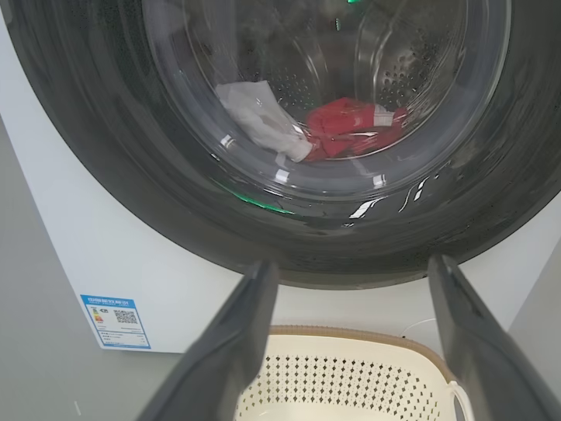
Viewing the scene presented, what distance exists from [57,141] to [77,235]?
11.8 cm

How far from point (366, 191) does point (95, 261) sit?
33.5 cm

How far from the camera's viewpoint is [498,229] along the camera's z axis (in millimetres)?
338

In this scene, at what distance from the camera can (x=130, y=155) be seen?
0.380 meters

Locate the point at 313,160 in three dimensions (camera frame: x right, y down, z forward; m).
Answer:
(0.041, -0.059, 0.462)

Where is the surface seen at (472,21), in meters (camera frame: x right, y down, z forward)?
(0.172, -0.174, 0.321)

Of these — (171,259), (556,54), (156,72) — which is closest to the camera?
(556,54)

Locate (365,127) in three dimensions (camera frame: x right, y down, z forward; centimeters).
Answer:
(10.2, -9.9, 44.9)

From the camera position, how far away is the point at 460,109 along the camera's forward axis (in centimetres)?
35.2

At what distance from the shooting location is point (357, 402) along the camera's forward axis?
20.37 inches

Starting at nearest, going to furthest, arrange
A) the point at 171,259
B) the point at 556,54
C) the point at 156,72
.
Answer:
the point at 556,54
the point at 156,72
the point at 171,259

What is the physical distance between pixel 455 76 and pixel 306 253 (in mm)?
237

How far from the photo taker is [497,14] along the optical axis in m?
0.298

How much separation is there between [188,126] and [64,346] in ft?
1.479

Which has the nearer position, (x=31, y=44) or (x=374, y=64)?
(x=31, y=44)

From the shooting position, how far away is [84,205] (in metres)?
0.455

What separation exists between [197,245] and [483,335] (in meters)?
0.373

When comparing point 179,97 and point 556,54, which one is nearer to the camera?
point 556,54

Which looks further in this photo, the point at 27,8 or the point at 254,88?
the point at 254,88

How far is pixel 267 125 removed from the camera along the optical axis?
1.508ft

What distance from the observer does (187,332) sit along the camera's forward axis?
1.852ft

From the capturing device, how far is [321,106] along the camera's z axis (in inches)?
18.36

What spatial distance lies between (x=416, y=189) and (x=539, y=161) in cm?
11.7
